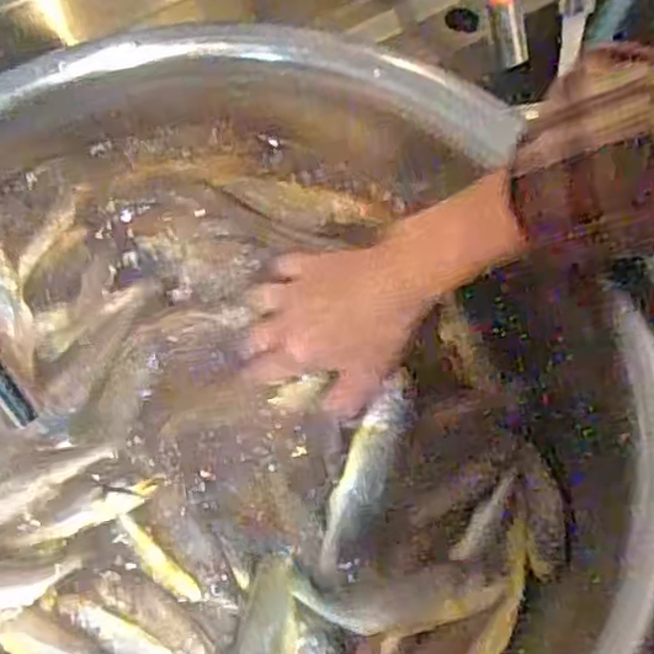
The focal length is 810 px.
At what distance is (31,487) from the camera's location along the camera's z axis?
1.590ft

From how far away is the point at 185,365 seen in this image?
534mm

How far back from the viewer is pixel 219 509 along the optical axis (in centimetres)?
49.2

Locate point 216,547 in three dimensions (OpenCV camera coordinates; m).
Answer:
(-0.068, 0.136, 0.481)

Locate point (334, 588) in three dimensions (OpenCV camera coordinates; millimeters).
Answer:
(4, 158, 481)

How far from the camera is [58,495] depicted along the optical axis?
1.584 feet

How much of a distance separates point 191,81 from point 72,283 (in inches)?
6.18

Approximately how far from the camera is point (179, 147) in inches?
22.71

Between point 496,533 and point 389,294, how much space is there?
0.510 ft

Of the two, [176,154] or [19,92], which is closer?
[19,92]

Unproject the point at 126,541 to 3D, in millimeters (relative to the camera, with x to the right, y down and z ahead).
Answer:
(-122, 130, 468)

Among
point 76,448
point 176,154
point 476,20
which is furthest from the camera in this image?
point 476,20

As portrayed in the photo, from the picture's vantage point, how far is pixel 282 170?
22.76 inches

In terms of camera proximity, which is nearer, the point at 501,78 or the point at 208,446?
the point at 208,446

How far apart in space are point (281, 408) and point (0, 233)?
228 millimetres

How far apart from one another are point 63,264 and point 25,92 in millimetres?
112

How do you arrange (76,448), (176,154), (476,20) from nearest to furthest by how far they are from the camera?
(76,448) → (176,154) → (476,20)

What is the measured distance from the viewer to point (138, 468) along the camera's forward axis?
0.494 metres

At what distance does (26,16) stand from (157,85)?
12.9cm

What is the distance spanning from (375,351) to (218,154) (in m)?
0.193

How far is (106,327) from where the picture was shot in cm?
53.9

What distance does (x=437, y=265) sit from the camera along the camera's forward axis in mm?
461
